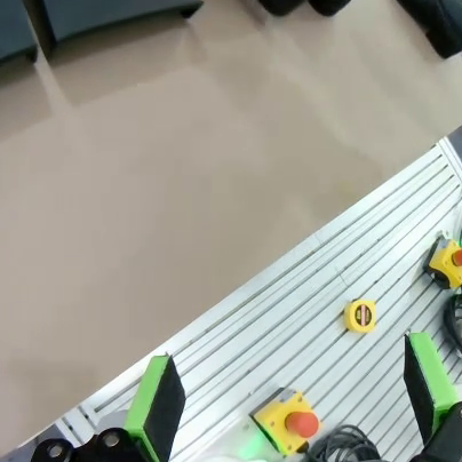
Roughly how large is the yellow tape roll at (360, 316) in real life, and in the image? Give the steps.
Physical span ≈ 6.2 cm
Opposite edges: (359, 299), (359, 333)
Span in the image = 333 - 299 = 34 px
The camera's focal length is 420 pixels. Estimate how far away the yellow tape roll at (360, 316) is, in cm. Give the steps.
Depth = focal length · physical span / span in the image = 420 · 6.2 / 34 = 76.6 cm
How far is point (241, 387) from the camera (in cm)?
61.7
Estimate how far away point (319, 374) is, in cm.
68.7
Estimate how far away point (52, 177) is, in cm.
42.2
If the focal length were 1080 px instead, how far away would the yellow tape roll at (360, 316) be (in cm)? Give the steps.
Depth = focal length · physical span / span in the image = 1080 · 6.2 / 34 = 196.9 cm
